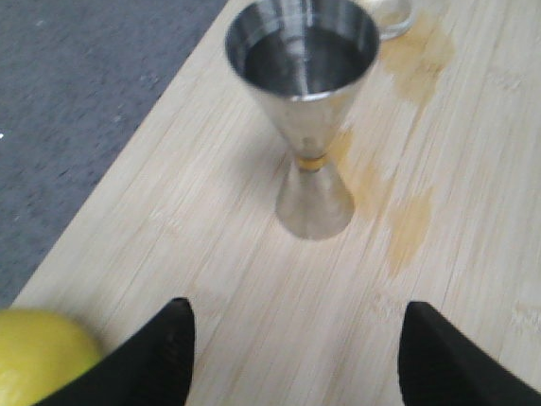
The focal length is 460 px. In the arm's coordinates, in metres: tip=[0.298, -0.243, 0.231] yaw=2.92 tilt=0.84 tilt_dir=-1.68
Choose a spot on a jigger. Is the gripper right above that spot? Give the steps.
Jigger: at (303, 47)
Spot straight below the gripper: (318, 380)
Error right in the picture ≈ 0.000 m
Error up in the picture ≈ 0.094 m
Picture right, in the arm's axes = (cos(yaw), sin(yaw)) = (cos(2.92), sin(2.92)) = (-0.976, 0.220)
Picture up, in the arm's axes = (-sin(yaw), cos(yaw)) = (-0.220, -0.976)
Move = error right × picture right + error up × picture up = 0.000 × (-0.976, 0.220) + 0.094 × (-0.220, -0.976) = (-0.021, -0.092) m
Target = tip + move = (0.298, -0.243) + (-0.021, -0.092) = (0.277, -0.335) m
Length of the move = √((-0.021)² + (-0.092)²) = 0.094 m
Lined up (within 0.02 m)? 0.094 ≥ 0.02, so no
